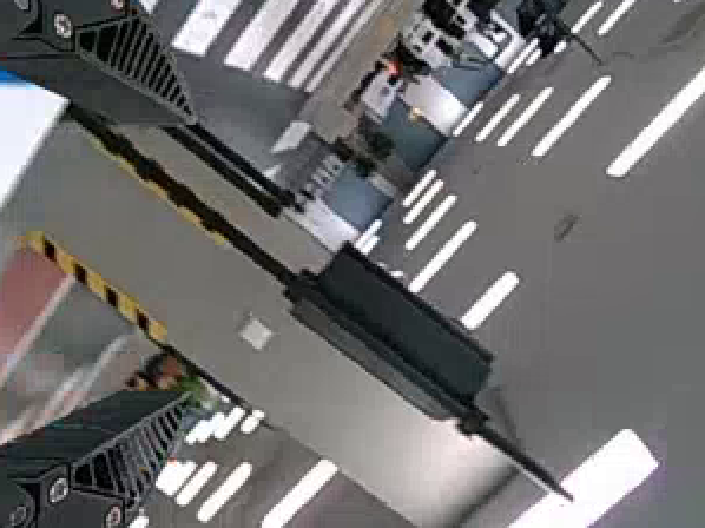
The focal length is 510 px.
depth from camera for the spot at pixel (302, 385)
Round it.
99 inches.

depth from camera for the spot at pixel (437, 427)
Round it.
99 inches.

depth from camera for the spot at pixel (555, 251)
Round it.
154 inches.

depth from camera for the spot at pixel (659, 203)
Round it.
122 inches.

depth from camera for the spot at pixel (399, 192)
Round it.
449 inches.

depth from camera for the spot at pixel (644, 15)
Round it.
236 inches.

